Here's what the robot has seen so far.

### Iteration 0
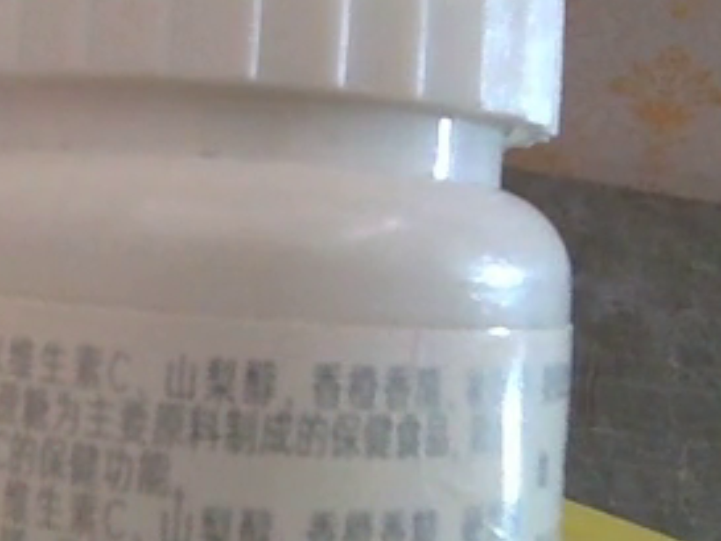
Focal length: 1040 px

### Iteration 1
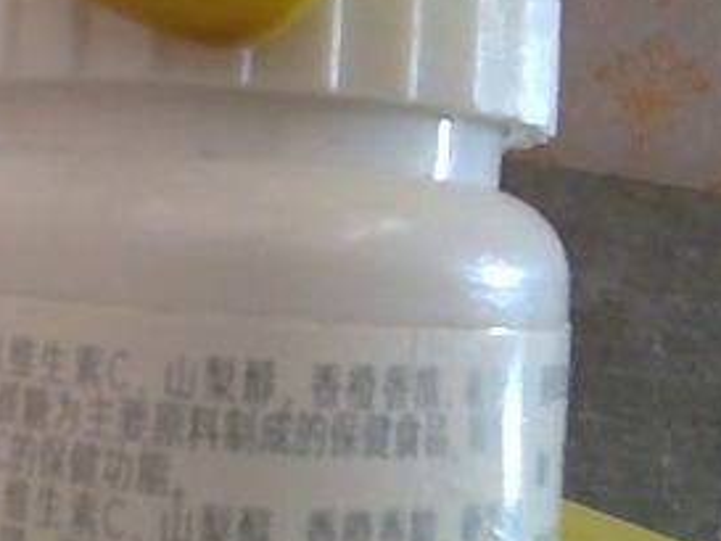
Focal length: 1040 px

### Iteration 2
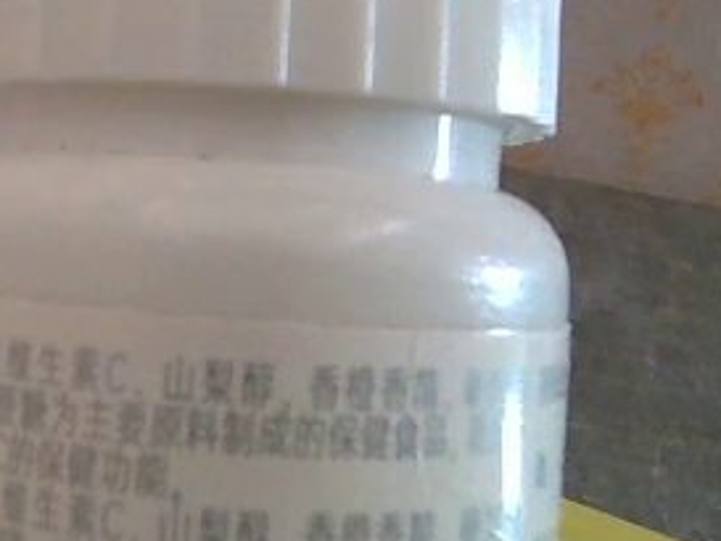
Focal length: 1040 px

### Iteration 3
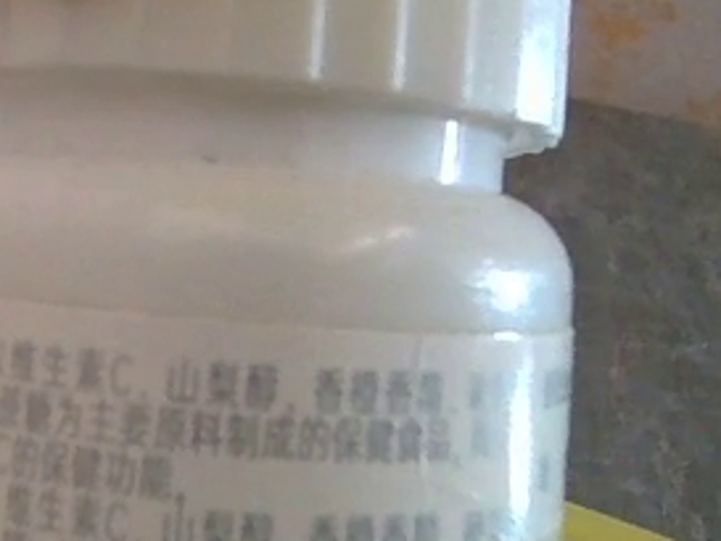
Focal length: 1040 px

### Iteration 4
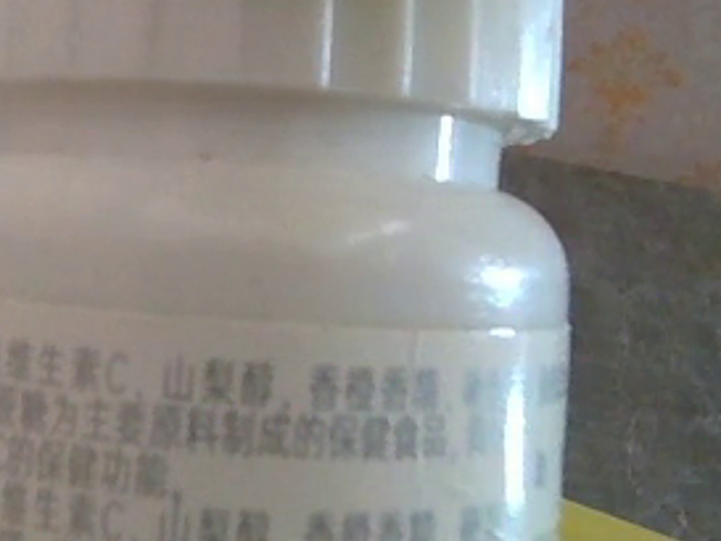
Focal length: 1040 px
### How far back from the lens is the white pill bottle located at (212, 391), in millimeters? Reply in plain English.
The camera depth at the white pill bottle located at (212, 391) is 53 mm.

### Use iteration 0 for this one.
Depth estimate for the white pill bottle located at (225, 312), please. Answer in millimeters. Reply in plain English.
The white pill bottle located at (225, 312) is at a depth of 50 mm.

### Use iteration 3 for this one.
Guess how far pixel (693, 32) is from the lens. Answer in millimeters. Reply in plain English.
The camera sees pixel (693, 32) at a depth of 608 mm.

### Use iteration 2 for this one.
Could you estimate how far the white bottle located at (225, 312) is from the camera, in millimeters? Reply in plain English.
The camera depth at the white bottle located at (225, 312) is 48 mm.

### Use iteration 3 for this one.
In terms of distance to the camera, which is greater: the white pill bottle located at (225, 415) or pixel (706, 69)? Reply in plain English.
Ranking the white pill bottle located at (225, 415) and pixel (706, 69) by depth, the farther comes out as pixel (706, 69).

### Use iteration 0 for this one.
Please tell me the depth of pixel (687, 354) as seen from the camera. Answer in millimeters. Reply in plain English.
From the lens, pixel (687, 354) is about 460 mm away.

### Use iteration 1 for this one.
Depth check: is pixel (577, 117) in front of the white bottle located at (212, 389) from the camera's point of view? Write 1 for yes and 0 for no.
0

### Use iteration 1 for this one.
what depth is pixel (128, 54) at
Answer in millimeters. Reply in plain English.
Relative to the camera, pixel (128, 54) sits at a depth of 52 mm.

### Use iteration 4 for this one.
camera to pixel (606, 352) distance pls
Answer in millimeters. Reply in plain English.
Pixel (606, 352) appears at a camera distance of 448 mm.

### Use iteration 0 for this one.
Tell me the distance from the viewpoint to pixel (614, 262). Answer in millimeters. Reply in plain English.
Along the camera's viewing axis, pixel (614, 262) is 521 mm out.

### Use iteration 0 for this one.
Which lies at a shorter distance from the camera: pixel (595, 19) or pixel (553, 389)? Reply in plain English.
Between pixel (595, 19) and pixel (553, 389), the lens is nearest to pixel (553, 389).

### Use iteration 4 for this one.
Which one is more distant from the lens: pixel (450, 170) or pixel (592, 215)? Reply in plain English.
Between pixel (450, 170) and pixel (592, 215), the more distant from the lens is pixel (592, 215).

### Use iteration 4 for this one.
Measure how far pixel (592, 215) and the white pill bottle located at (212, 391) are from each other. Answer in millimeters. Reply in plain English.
As the crow flies, pixel (592, 215) to the white pill bottle located at (212, 391) is 510 mm.

